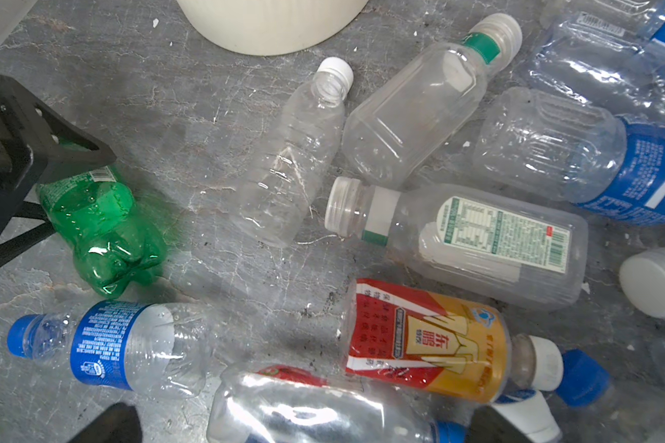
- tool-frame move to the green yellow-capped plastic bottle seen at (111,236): 0.137 meters to the left; 0.032 meters down; 0.159 meters forward
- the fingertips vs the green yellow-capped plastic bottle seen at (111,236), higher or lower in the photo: lower
